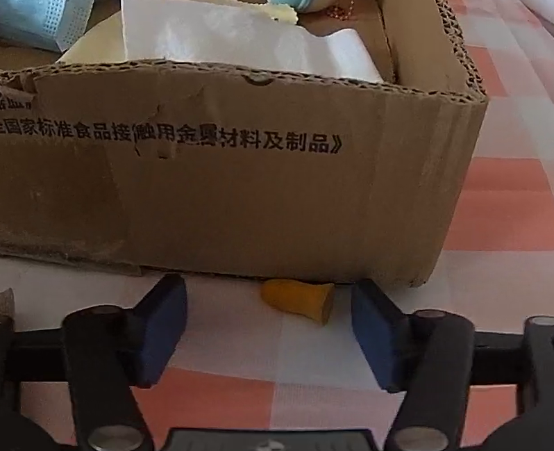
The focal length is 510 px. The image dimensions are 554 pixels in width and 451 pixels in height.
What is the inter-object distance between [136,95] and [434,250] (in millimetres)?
98

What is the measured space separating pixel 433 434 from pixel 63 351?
0.198ft

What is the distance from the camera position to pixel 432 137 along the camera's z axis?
4.90 inches

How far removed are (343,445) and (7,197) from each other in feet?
0.456

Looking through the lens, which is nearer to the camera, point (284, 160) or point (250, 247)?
point (284, 160)

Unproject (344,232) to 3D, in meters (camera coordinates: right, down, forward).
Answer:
(0.020, 0.002, 0.151)

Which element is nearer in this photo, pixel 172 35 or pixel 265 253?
pixel 265 253

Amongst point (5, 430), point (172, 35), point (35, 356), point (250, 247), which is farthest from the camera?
point (172, 35)

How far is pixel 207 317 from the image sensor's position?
166 millimetres

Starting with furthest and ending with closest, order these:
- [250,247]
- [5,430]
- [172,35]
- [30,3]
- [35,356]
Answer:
1. [30,3]
2. [172,35]
3. [250,247]
4. [35,356]
5. [5,430]

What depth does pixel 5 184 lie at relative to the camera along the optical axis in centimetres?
14.9

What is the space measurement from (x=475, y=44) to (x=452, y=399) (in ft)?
0.957

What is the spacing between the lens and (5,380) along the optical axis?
68mm

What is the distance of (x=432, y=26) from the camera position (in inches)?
6.61

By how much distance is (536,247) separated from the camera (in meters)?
0.185

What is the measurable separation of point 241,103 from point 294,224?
43mm

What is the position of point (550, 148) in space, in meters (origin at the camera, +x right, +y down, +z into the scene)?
(0.136, -0.035, 0.229)

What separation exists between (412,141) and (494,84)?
17.7cm

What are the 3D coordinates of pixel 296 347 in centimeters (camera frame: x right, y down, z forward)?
(0.6, 3.8, 16.0)

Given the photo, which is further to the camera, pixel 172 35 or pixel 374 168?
pixel 172 35

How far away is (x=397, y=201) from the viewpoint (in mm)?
140

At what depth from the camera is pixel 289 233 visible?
0.153 meters

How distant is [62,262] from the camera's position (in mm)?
174
